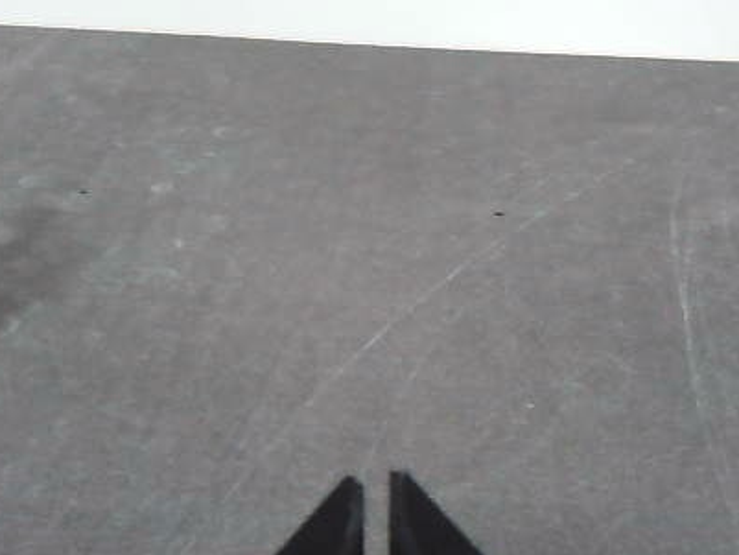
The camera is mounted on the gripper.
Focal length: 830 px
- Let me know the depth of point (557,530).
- I'd estimate 26.8 centimetres.
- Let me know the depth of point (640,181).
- I'd estimate 49.7 centimetres.
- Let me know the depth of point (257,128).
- I'd estimate 53.9 centimetres.
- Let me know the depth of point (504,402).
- I'd estimate 32.1 centimetres.
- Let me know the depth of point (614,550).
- I'd estimate 26.2 centimetres.
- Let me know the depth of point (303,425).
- I'd estimate 30.5 centimetres.
